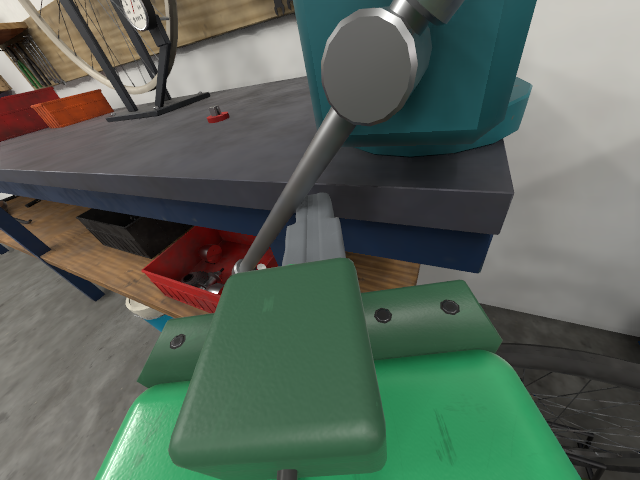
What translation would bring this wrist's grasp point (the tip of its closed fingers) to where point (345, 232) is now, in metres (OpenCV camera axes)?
(0.025, 0.011, 0.059)

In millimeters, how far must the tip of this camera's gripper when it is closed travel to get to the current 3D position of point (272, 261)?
571

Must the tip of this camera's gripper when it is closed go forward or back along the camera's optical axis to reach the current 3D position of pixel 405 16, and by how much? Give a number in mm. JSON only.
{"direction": "back", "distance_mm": 91}

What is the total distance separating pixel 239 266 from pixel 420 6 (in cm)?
19.7

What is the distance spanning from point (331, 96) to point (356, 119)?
0.01 metres

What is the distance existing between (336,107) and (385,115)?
17 millimetres

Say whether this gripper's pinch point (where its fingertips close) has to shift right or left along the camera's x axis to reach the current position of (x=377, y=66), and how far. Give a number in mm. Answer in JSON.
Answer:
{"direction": "right", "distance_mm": 19}

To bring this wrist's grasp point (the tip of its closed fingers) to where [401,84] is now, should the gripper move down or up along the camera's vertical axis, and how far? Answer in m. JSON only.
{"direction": "up", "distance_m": 0.028}

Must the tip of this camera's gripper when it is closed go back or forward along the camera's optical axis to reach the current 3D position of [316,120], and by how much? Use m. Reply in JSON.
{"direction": "back", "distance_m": 0.021}

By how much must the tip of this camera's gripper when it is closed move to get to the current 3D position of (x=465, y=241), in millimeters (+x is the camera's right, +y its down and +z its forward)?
(105, 19, 16)

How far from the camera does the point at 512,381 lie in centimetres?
5.0

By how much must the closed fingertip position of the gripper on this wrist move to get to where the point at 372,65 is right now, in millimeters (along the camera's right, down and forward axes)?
(17, -33, -87)

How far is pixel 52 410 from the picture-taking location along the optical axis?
3.301 ft

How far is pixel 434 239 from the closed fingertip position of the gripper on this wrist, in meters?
0.09

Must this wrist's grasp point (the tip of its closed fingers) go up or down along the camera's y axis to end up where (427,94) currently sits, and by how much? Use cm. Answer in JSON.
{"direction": "up", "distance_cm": 4.3}

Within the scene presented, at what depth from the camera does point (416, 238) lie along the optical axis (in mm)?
189

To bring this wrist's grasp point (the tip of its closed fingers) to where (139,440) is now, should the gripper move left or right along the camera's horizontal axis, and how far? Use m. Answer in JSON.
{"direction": "left", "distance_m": 0.038}

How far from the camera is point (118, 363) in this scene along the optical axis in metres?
1.12

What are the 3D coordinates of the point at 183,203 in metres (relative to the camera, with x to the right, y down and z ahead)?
(-0.168, -0.045, 0.300)

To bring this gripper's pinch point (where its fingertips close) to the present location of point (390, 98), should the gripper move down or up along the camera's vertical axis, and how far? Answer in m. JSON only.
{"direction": "up", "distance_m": 0.026}
